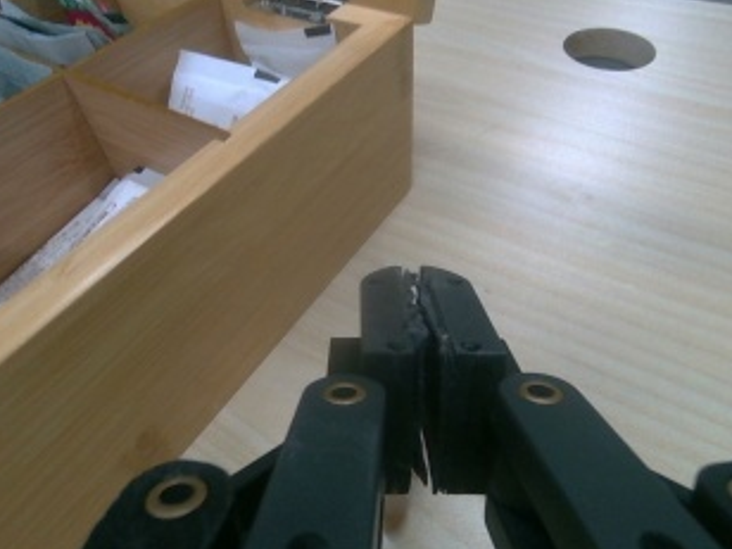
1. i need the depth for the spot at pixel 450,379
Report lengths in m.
That's 0.08 m.
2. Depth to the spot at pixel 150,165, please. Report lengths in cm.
I'd estimate 17 cm.
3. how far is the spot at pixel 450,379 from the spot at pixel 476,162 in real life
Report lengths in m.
0.18 m
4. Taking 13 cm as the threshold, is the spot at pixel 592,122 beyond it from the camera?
yes
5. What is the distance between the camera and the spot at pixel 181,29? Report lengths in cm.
The camera is 19 cm from the spot at pixel 181,29.
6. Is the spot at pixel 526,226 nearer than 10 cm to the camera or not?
no
